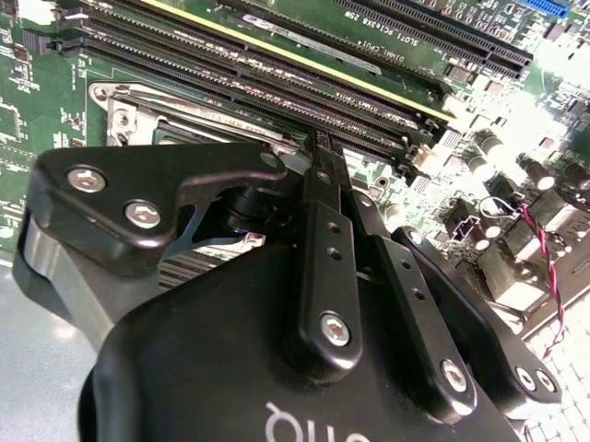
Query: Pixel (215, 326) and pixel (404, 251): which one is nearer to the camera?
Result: pixel (215, 326)
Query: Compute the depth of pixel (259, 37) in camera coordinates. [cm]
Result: 12.4
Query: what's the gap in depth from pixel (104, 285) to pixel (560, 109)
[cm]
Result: 7.0
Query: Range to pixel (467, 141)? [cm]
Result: 15.2
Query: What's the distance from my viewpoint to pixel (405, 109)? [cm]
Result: 14.3
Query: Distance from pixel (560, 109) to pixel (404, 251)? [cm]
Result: 9.5
